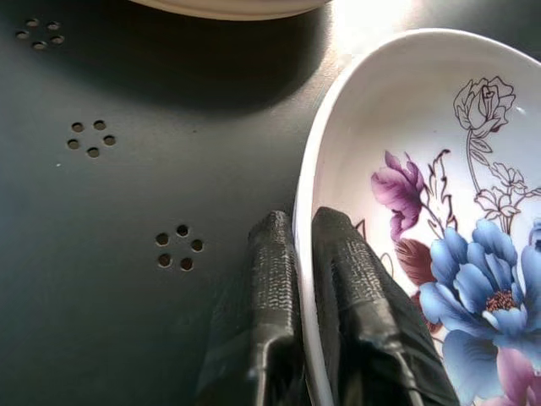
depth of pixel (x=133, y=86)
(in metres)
About 0.14m from the camera.
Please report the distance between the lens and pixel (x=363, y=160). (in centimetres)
Close to 13cm.
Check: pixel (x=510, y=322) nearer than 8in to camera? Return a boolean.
True
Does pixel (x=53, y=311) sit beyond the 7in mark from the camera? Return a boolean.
False
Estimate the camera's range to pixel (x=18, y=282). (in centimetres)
Estimated at 10cm.
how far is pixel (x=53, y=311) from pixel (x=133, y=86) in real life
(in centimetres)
They're about 9cm apart.
